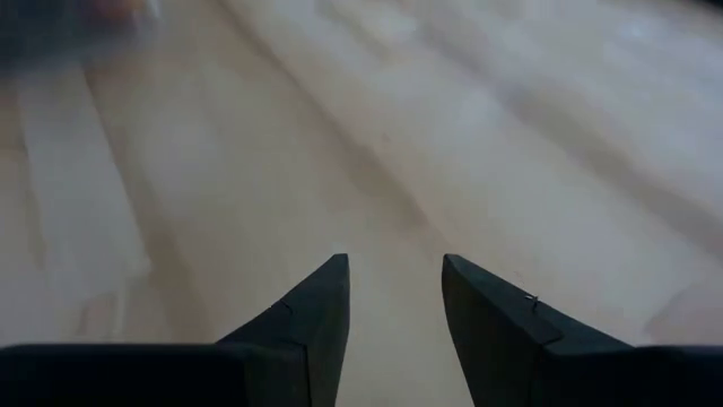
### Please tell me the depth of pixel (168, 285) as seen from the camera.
18.2 cm

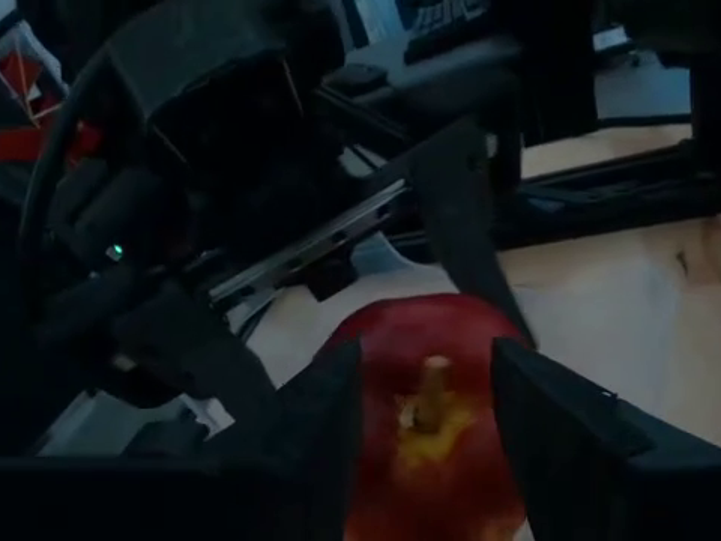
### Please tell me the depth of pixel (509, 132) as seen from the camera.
17.3 cm

